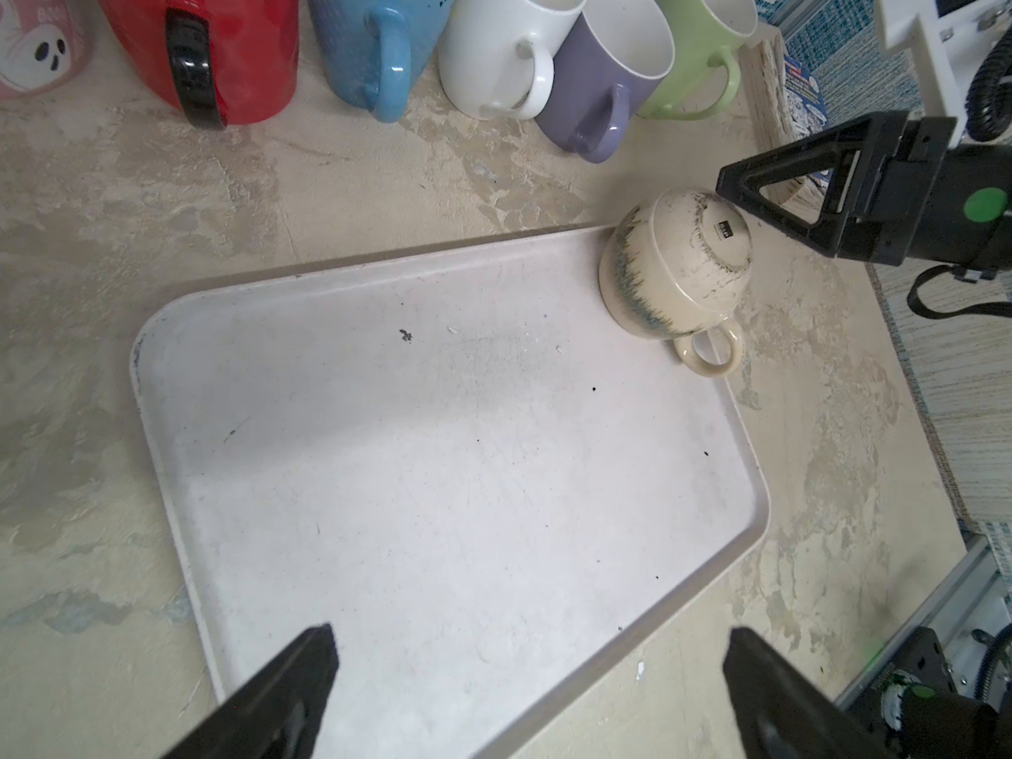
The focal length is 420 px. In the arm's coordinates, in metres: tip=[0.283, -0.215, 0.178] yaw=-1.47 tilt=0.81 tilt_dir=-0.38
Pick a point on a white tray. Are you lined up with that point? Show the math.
White tray: at (463, 475)
Spot straight below the gripper: (398, 529)
Error right in the picture ≈ 0.038 m
Error up in the picture ≈ 0.026 m
Picture right, in the arm's axes = (cos(yaw), sin(yaw)) = (cos(-1.47), sin(-1.47)) = (0.101, -0.995)
Picture up, in the arm's axes = (-sin(yaw), cos(yaw)) = (0.995, 0.101)
Move = error right × picture right + error up × picture up = 0.038 × (0.101, -0.995) + 0.026 × (0.995, 0.101) = (0.030, -0.035) m
Goal = tip + move = (0.283, -0.215) + (0.030, -0.035) = (0.313, -0.250) m
Distance to move = √(0.030² + (-0.035)²) = 0.046 m
Lined up (within 0.02 m)? 0.046 ≥ 0.02, so no
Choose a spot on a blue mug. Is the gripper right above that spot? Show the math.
Blue mug: at (375, 35)
Spot straight below the gripper: (398, 529)
Error right in the picture ≈ -0.037 m
Error up in the picture ≈ 0.235 m
Picture right, in the arm's axes = (cos(yaw), sin(yaw)) = (cos(-1.47), sin(-1.47)) = (0.101, -0.995)
Picture up, in the arm's axes = (-sin(yaw), cos(yaw)) = (0.995, 0.101)
Move = error right × picture right + error up × picture up = -0.037 × (0.101, -0.995) + 0.235 × (0.995, 0.101) = (0.230, 0.061) m
Goal = tip + move = (0.283, -0.215) + (0.230, 0.061) = (0.513, -0.154) m
Distance to move = √(0.230² + 0.061²) = 0.238 m
Lined up (within 0.02 m)? 0.238 ≥ 0.02, so no
